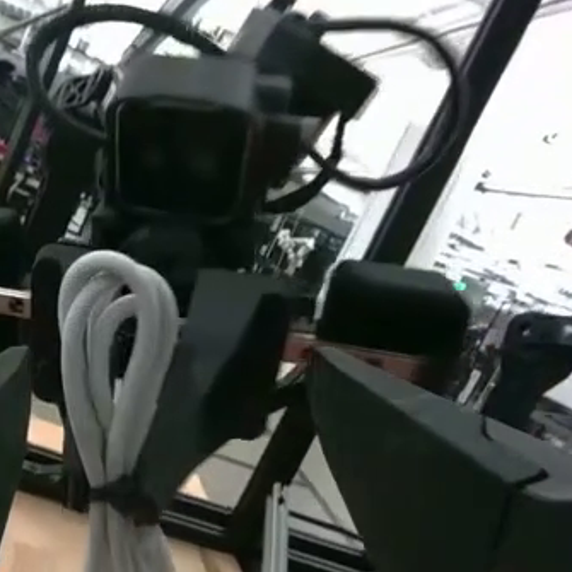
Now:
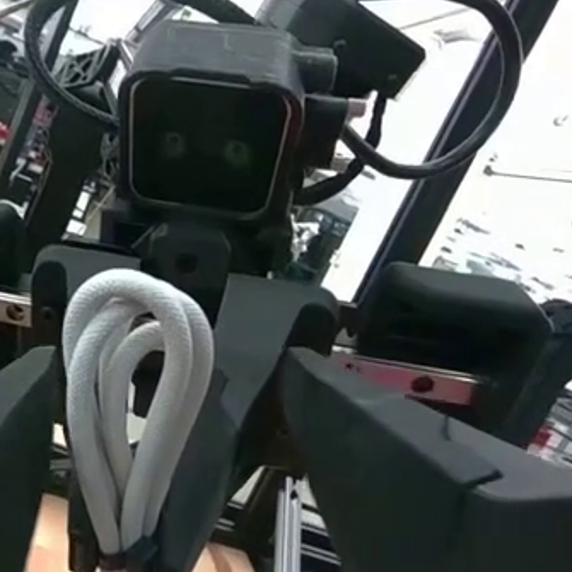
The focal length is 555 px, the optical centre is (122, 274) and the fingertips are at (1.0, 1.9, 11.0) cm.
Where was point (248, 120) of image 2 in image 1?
[215, 137]
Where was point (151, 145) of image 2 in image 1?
[134, 159]
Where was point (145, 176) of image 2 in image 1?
[129, 185]
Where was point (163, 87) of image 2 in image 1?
[142, 111]
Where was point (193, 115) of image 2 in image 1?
[169, 133]
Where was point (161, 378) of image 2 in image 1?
[136, 341]
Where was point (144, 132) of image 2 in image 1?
[127, 147]
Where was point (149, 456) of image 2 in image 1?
[128, 407]
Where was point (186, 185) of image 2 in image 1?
[164, 193]
